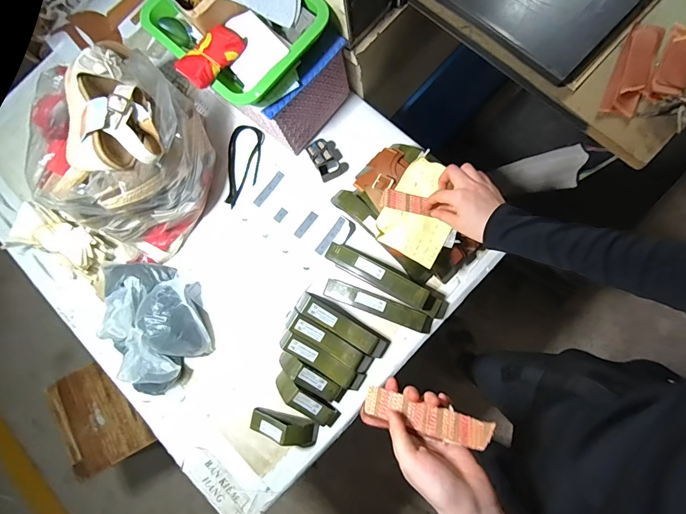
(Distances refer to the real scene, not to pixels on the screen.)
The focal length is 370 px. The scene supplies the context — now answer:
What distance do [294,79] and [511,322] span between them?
1.174 m

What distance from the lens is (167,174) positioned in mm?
571

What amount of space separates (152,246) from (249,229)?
172 millimetres

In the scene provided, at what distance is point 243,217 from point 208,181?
3.45 inches

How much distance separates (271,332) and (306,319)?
0.349ft

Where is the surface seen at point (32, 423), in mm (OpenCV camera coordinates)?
(-1092, 585, 1299)

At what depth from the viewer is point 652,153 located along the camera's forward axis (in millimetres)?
500

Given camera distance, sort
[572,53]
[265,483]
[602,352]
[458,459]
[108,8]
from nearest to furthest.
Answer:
[458,459], [572,53], [265,483], [108,8], [602,352]

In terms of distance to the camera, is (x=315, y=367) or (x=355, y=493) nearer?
(x=315, y=367)

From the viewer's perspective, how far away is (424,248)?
57.0 centimetres

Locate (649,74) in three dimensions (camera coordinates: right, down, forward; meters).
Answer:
(0.419, -0.250, 0.505)

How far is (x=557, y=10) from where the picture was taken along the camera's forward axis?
0.514 metres

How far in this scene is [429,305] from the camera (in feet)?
2.008

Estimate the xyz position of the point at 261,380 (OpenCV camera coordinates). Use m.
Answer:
(-0.143, 0.218, 0.650)

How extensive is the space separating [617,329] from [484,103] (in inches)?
36.15

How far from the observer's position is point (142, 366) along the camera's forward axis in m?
0.586

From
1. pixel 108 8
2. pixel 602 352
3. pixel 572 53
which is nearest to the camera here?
pixel 572 53

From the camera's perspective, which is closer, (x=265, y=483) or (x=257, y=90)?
(x=257, y=90)

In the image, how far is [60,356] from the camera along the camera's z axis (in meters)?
1.387

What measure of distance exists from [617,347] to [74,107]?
63.26 inches

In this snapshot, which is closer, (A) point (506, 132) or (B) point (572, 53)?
(B) point (572, 53)

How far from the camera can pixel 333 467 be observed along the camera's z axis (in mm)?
1357

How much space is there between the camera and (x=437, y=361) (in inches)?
49.85
